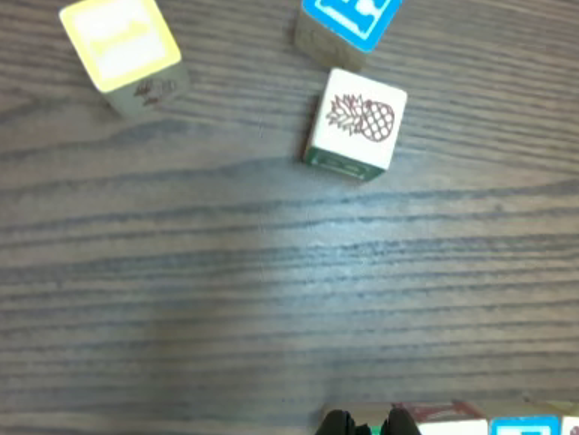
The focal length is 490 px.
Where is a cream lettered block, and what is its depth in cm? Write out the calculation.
Location: (351, 143)
Endpoints: (317, 114), (397, 139)
Size in the image = sqrt((397 - 317)^2 + (139 - 114)^2) = 84 px
Real size: about 3.1 cm
Distance from the camera = focal length * real size / size in the image = 490 * 3.1 / 84 = 18.1 cm
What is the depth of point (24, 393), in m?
0.183
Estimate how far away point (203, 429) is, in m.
0.196
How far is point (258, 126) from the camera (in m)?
0.201
